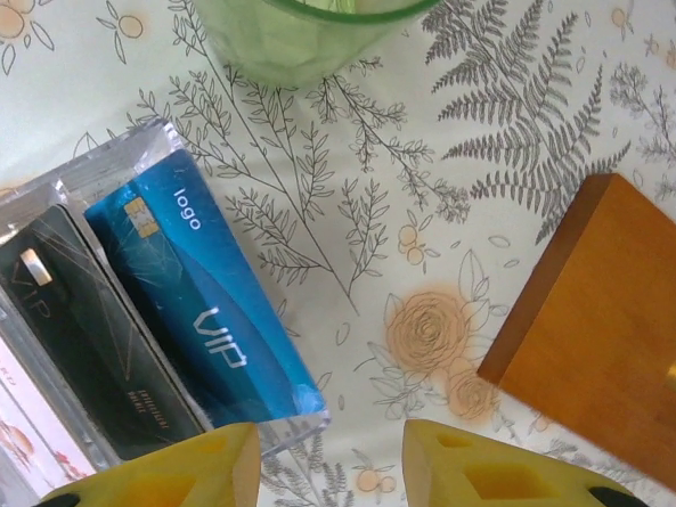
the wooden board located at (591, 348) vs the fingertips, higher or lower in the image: higher
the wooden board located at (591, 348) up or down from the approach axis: down
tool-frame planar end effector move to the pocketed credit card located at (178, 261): 4.5 centimetres to the left, 1.9 centimetres up
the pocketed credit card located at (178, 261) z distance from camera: 13.1 centimetres
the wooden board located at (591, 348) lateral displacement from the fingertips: 13.2 centimetres to the right
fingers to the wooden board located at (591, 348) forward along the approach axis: 11.4 centimetres
